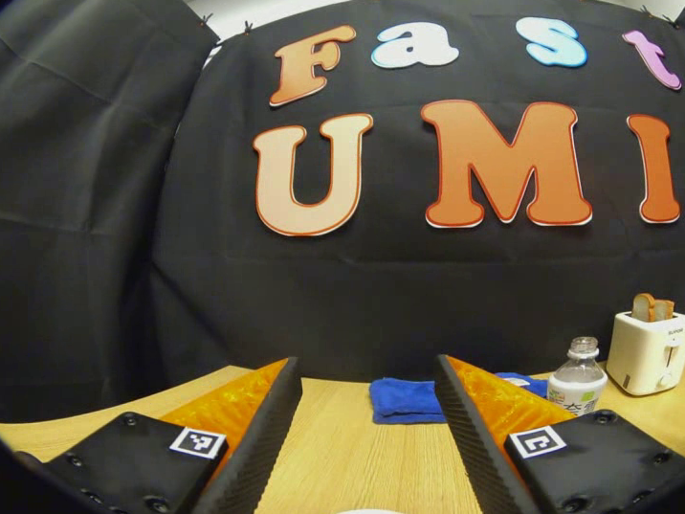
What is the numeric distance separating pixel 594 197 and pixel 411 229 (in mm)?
409

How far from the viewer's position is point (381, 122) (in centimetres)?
60.8

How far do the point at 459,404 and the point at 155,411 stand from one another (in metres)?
0.533

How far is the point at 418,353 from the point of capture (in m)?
0.576

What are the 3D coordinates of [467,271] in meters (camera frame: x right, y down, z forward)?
(0.235, 0.034, 0.544)

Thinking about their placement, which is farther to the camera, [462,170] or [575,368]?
[462,170]

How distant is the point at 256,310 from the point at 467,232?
49.3cm

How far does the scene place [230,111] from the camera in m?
0.742

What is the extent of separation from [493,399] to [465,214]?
506mm

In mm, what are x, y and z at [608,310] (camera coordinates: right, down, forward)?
(553, 147, 453)

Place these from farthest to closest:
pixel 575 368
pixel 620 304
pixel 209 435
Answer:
1. pixel 620 304
2. pixel 575 368
3. pixel 209 435

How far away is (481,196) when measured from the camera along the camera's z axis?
53.3 centimetres

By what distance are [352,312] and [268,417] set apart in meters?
0.518

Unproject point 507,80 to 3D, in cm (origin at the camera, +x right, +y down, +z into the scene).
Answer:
(37.5, -45.5, 51.6)

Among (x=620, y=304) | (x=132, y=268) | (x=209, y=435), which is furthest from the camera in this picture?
(x=132, y=268)

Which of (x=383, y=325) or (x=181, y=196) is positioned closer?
(x=383, y=325)

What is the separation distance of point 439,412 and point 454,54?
880mm

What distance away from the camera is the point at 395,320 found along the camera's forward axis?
0.586 m

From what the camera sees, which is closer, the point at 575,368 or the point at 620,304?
the point at 575,368

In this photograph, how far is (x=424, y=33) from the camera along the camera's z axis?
58.6 cm

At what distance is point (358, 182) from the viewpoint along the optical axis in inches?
24.14

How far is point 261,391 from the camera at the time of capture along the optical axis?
0.117 metres

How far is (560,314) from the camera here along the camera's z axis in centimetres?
49.3
